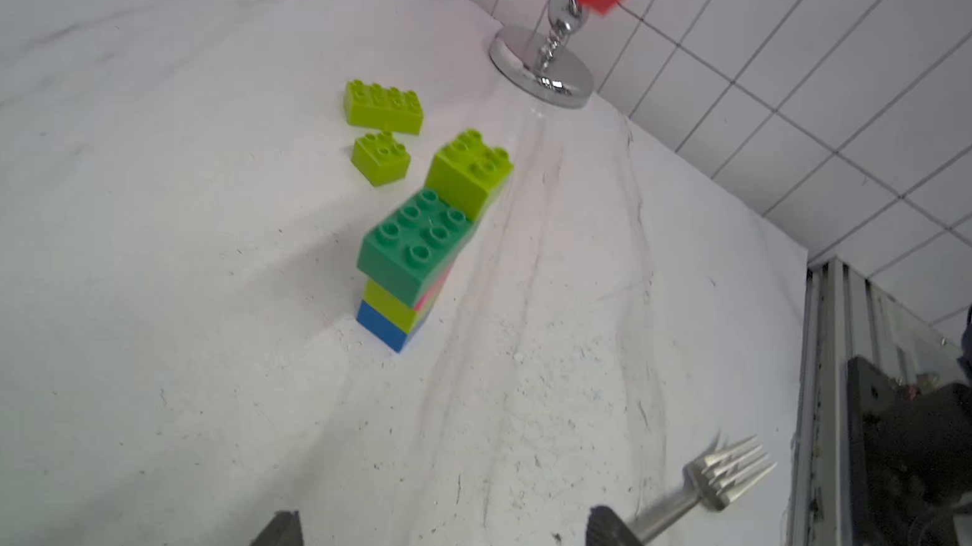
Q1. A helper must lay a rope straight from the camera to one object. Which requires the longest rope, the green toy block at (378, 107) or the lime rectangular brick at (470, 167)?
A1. the green toy block

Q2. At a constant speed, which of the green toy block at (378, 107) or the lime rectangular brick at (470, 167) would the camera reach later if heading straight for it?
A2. the green toy block

